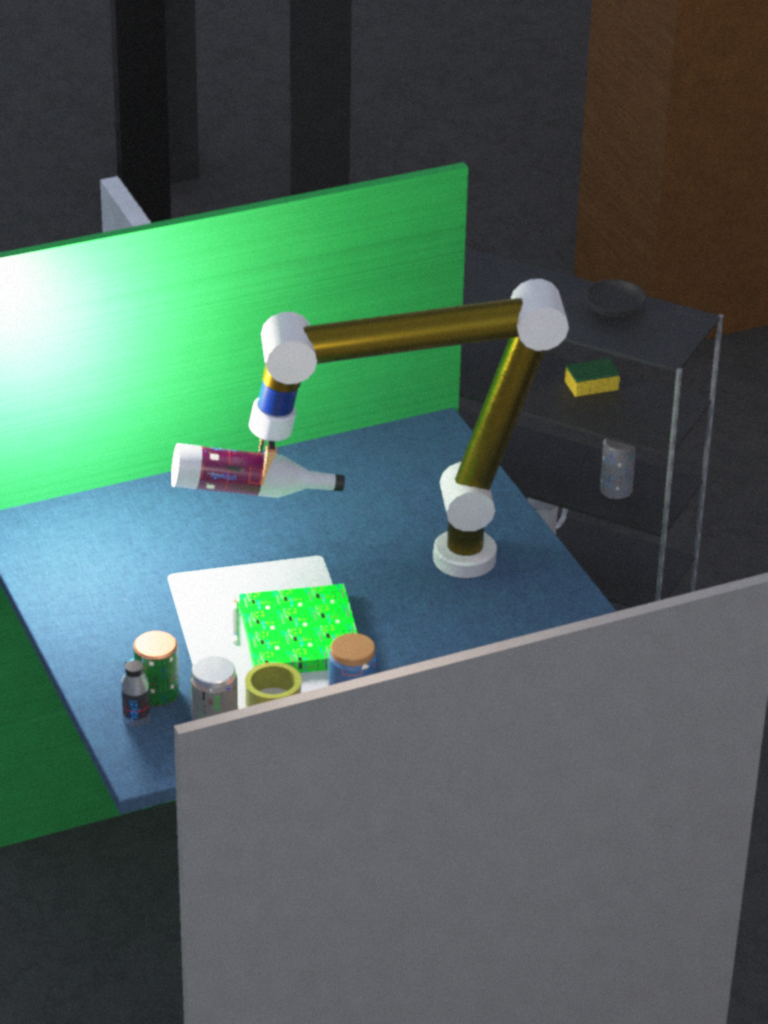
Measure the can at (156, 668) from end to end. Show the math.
True size ≈ 12.6 cm
Endpoints: (155, 631), (158, 705)
Size in the image = √((158 − 155)² + (705 − 631)²) = 74 px
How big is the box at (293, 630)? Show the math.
True size ≈ 19.1 cm
Endpoints: (246, 635), (354, 625)
Size in the image = √((354 − 246)² + (635 − 625)²) = 108 px
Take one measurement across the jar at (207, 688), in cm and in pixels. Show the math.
True size ≈ 7.6 cm
Endpoints: (191, 688), (237, 688)
Size in the image = 237 − 191 = 46 px
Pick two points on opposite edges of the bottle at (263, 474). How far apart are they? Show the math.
True size ≈ 30.9 cm
Endpoints: (173, 464), (344, 483)
Size in the image = √((344 − 173)² + (483 − 464)²) = 172 px
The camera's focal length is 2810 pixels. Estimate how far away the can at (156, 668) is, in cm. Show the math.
Distance = focal length × true size ÷ size in the image = 2810 × 12.6 ÷ 74 = 478.5 cm
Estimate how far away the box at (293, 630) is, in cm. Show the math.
Distance = focal length × true size ÷ size in the image = 2810 × 19.1 ÷ 108 = 497.0 cm
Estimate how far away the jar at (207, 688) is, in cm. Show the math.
Distance = focal length × true size ÷ size in the image = 2810 × 7.6 ÷ 46 = 464.3 cm
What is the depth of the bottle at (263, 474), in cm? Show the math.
Distance = focal length × true size ÷ size in the image = 2810 × 30.9 ÷ 172 = 504.8 cm
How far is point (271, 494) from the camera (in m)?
4.932
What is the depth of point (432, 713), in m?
4.248
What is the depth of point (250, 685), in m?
4.729
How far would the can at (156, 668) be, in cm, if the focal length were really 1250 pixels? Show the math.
Distance = focal length × true size ÷ size in the image = 1250 × 12.6 ÷ 74 = 212.8 cm
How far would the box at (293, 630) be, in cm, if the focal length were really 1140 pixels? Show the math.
Distance = focal length × true size ÷ size in the image = 1140 × 19.1 ÷ 108 = 201.6 cm
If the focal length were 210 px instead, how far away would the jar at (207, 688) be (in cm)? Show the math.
Distance = focal length × true size ÷ size in the image = 210 × 7.6 ÷ 46 = 34.7 cm
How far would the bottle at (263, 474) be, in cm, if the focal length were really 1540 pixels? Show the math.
Distance = focal length × true size ÷ size in the image = 1540 × 30.9 ÷ 172 = 276.7 cm
